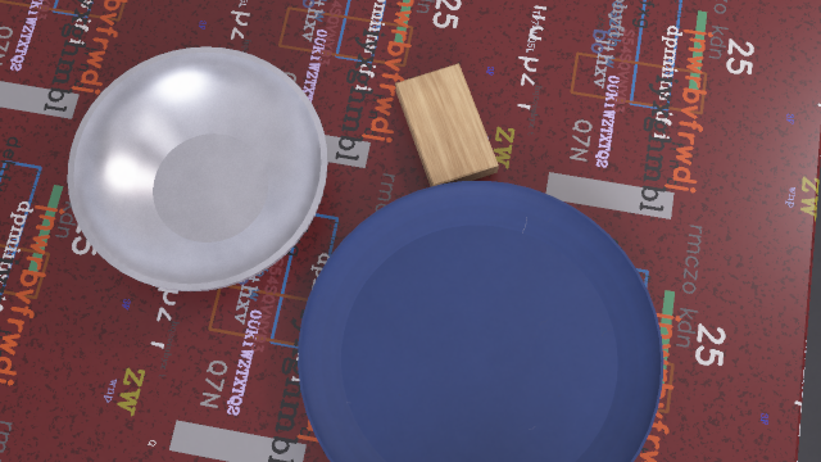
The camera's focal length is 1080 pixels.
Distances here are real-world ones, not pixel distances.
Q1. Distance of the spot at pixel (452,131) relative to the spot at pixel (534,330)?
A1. 4 inches

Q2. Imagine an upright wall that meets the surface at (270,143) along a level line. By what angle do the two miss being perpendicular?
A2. 32°

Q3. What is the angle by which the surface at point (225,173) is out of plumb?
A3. 90°

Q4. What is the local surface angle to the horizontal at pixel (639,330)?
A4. 27°

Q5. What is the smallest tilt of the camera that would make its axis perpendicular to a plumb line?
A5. 72°

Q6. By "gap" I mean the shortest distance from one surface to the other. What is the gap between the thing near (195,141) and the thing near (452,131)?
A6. 2 inches

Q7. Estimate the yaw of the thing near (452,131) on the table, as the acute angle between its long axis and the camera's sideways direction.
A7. 71°

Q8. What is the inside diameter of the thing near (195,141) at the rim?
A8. 5 inches

